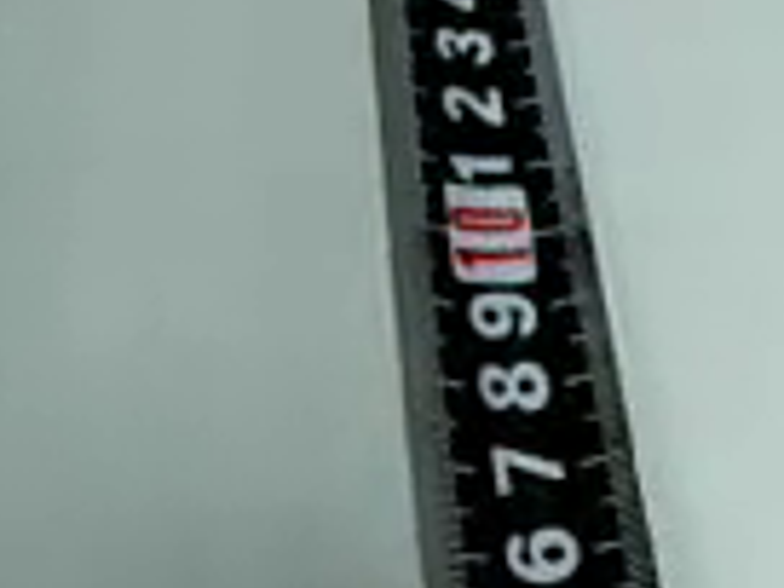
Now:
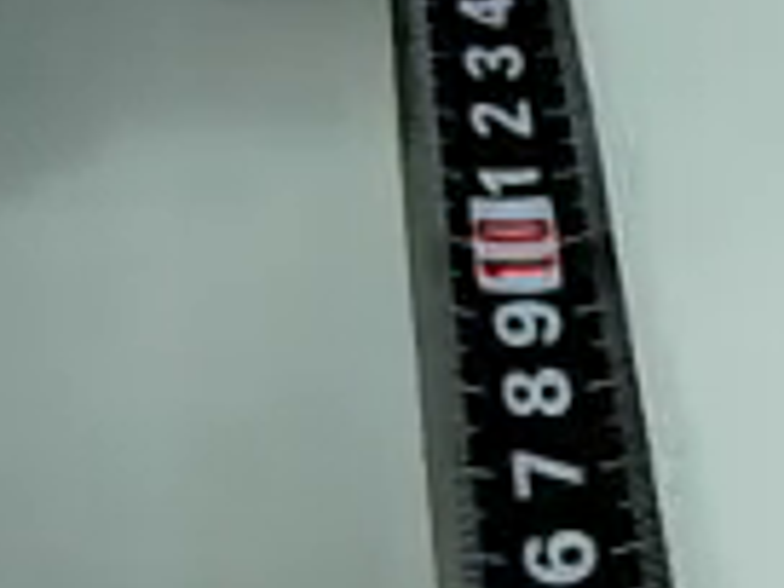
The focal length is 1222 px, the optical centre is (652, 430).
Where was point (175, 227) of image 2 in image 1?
out of view
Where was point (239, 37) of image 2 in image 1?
out of view
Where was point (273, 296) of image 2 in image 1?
[245, 8]
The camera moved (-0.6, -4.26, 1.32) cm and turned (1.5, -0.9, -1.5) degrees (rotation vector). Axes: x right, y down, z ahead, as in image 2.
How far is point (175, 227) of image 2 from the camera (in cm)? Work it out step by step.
In image 1: out of view, so can't triangulate
Estimated depth ~ 16.4 cm
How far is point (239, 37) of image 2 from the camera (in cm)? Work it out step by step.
In image 1: out of view, so can't triangulate
Estimated depth ~ 17.6 cm
